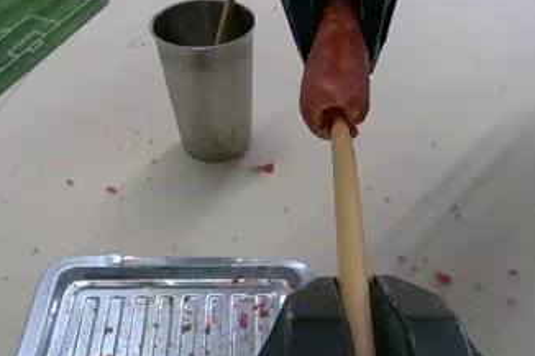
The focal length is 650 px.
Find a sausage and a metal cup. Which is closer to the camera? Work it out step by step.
Sausage: pixel (333, 91), depth: about 13.4 cm
Metal cup: pixel (205, 76), depth: about 35.6 cm
Compare the depths: 13.4 < 35.6
Closer: sausage
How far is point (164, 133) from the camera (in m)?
0.426
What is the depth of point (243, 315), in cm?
30.8
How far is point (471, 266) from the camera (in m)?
0.336
